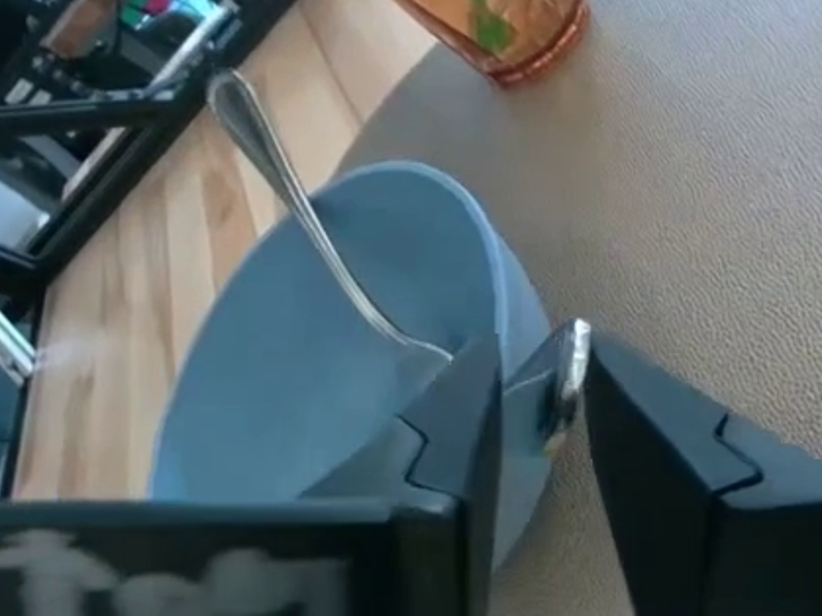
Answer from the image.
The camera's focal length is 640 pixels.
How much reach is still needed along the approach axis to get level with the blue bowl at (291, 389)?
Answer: Approximately 11.7 centimetres
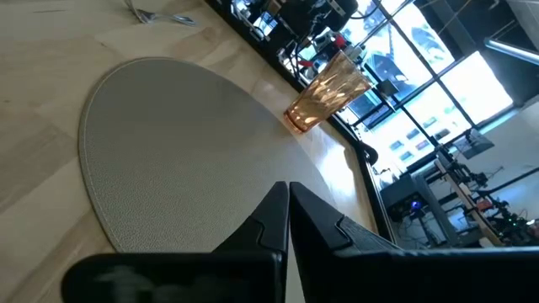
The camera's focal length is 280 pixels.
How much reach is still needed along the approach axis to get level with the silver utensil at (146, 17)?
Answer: Approximately 34.5 centimetres
